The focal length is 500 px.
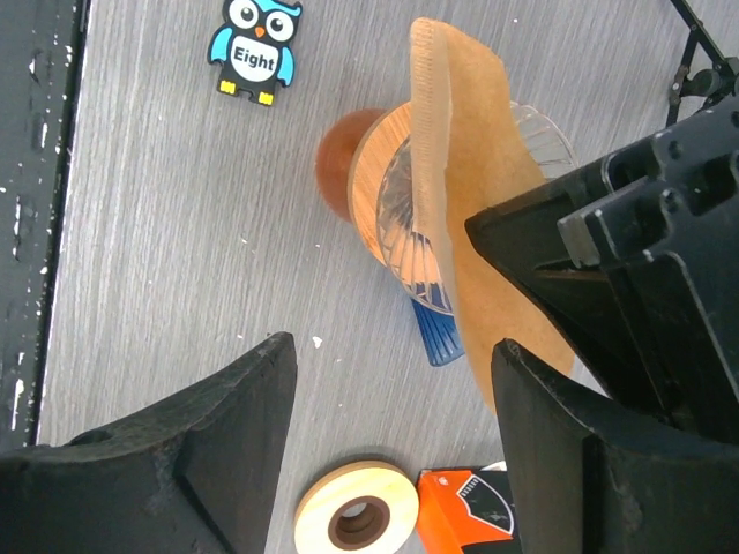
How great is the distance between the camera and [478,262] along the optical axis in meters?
0.175

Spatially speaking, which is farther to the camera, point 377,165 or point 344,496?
point 344,496

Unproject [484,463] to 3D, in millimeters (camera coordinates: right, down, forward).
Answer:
(124, 201, 527)

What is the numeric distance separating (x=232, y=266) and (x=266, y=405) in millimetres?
285

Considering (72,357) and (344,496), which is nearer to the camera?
(72,357)

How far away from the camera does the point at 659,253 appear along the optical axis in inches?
2.94

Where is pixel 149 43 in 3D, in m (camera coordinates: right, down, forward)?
(-0.141, -0.150, 0.330)

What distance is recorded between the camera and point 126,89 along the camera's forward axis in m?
0.334

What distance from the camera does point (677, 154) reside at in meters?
0.088

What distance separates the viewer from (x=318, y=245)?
0.402 m

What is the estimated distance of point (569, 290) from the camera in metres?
0.140

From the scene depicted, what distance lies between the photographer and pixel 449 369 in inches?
18.79

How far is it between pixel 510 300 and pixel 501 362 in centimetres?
4.9

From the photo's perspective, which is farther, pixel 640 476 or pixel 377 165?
pixel 377 165

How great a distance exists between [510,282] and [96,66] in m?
0.304

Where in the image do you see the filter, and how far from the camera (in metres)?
(473, 208), 0.164 metres

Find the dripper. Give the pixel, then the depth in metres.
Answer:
[381, 196], 0.255 metres

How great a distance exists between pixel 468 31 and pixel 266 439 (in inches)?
14.56

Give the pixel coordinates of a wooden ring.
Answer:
(356, 519)

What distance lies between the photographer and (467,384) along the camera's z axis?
0.489 meters

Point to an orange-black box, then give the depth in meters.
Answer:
(468,508), 0.461 meters
